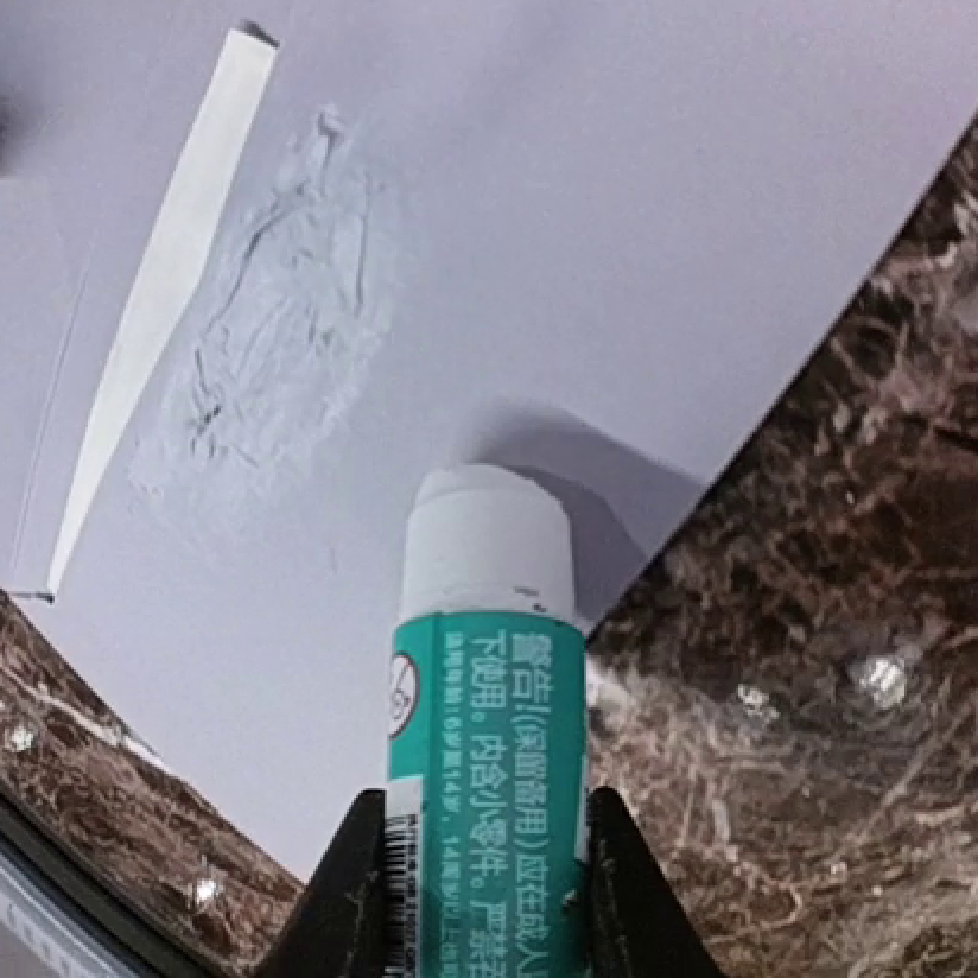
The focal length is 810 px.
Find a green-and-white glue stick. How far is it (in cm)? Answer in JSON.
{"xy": [487, 848], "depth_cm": 7.2}
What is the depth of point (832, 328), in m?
0.09
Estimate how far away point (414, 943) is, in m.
0.06
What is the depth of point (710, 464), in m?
0.10
